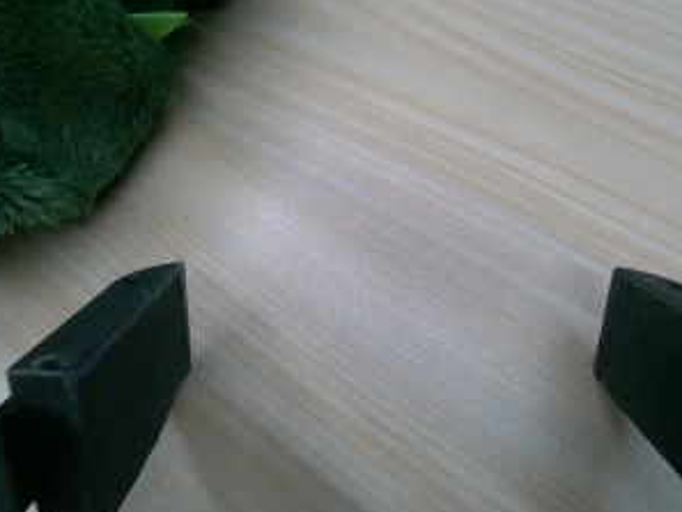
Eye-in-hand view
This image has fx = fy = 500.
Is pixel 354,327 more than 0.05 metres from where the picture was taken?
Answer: yes
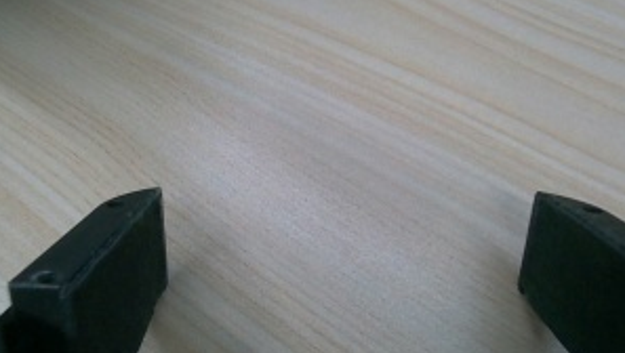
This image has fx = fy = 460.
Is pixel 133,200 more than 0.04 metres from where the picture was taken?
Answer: yes
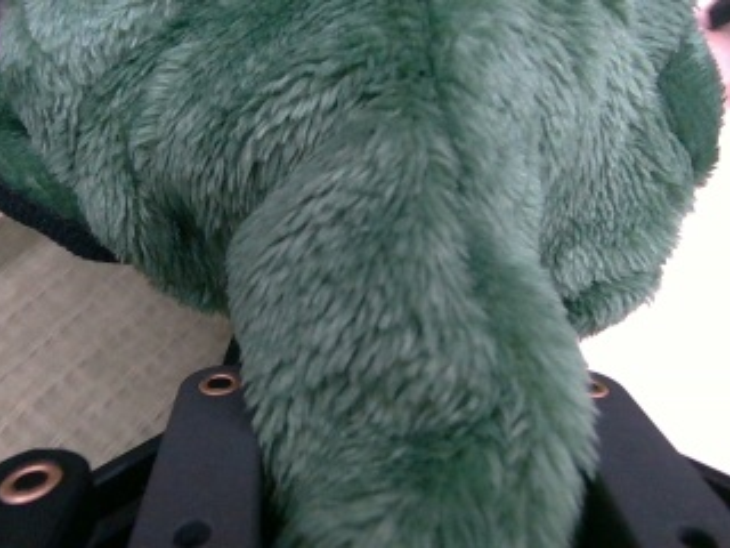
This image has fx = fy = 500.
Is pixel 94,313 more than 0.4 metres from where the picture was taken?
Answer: no
